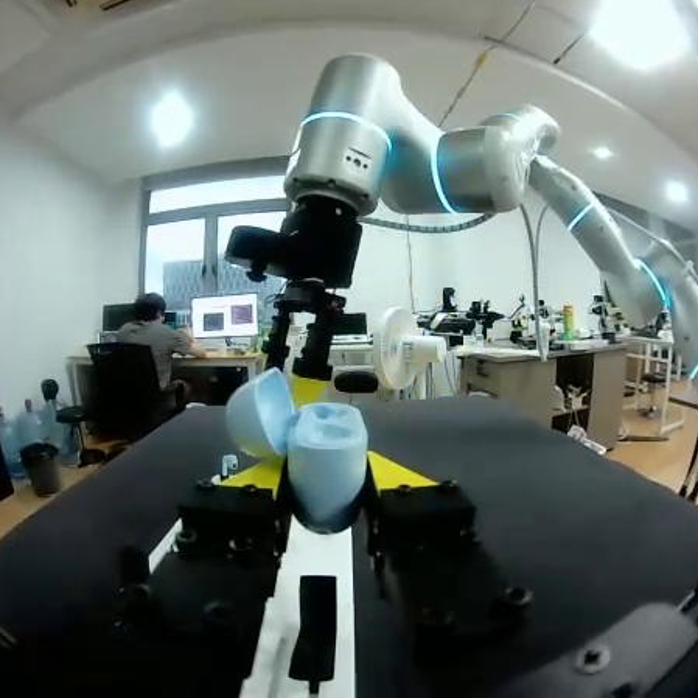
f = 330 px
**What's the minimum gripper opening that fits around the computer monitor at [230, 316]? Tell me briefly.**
It's about 11.2 in across.

